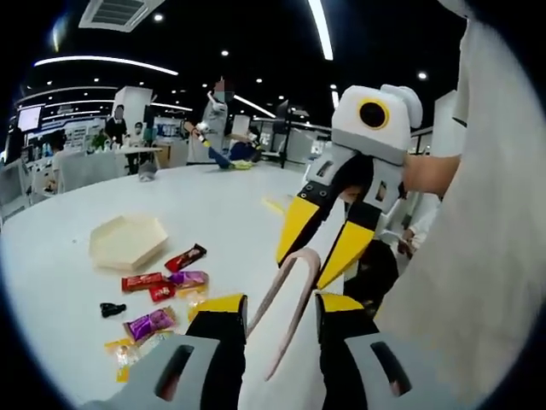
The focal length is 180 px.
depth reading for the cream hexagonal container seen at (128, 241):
310 millimeters
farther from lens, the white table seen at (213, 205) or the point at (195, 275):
the white table seen at (213, 205)
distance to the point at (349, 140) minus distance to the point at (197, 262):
-178 millimeters
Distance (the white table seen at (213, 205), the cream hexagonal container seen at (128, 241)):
350 millimeters
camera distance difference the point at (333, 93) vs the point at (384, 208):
3497 millimeters
